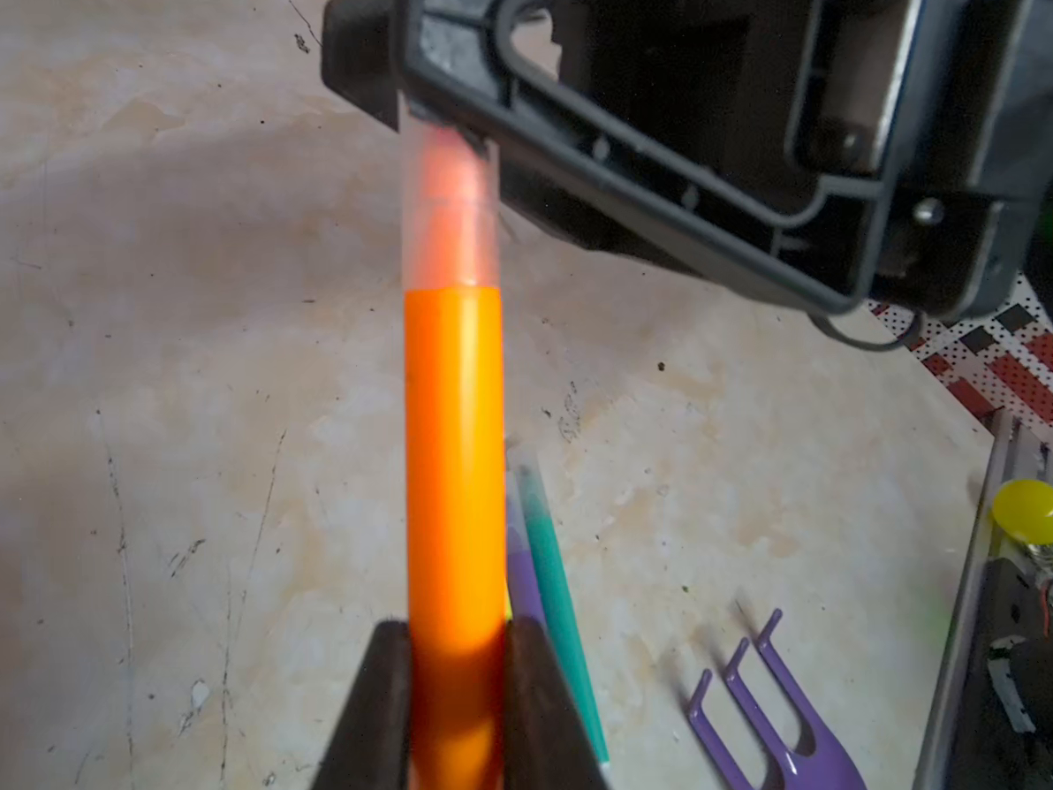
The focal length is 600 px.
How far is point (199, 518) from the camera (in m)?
0.235
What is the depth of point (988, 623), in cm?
37.3
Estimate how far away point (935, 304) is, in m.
0.101
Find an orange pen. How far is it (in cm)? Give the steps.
Pixel: (453, 302)
Edges: (408, 486), (504, 485)
Size in the image = √((504 − 408)² + (486 − 485)²) = 96 px
Actual size ≈ 1.4 cm
Depth = focal length × actual size / size in the image = 600 × 1.4 / 96 = 8.8 cm
